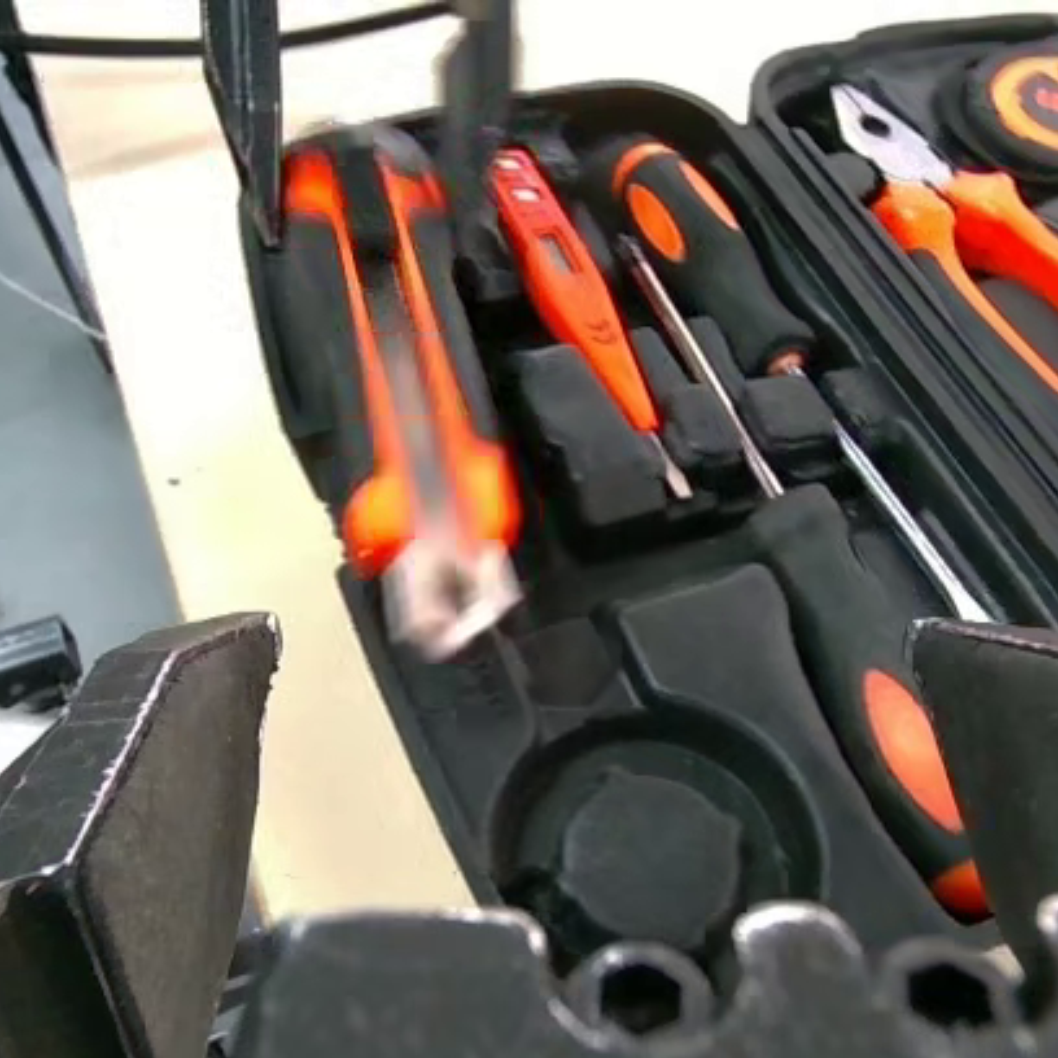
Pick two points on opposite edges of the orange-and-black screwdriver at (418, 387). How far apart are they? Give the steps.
Physical size ≈ 3.5 cm
Edge pixels: (318, 412), (482, 372)
Size in pixels = √((482 − 318)² + (412 − 372)²) = 169 px
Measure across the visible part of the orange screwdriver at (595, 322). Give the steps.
Physical size ≈ 1.5 cm
Edge pixels: (560, 340), (616, 312)
Size in pixels = √((616 − 560)² + (340 − 312)²) = 63 px
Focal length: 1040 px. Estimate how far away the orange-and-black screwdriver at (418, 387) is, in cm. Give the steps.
Depth = focal length × physical size ÷ size in pixels = 1040 × 3.5 ÷ 169 = 21.5 cm
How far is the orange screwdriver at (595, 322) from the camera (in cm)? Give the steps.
Depth = focal length × physical size ÷ size in pixels = 1040 × 1.5 ÷ 63 = 24.8 cm
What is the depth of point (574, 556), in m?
0.228
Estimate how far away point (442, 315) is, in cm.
22.0
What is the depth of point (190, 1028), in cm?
7.1
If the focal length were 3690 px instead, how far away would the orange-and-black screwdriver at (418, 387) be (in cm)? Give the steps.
Depth = focal length × physical size ÷ size in pixels = 3690 × 3.5 ÷ 169 = 76.4 cm
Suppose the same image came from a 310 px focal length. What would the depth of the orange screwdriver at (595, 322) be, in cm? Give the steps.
Depth = focal length × physical size ÷ size in pixels = 310 × 1.5 ÷ 63 = 7.4 cm
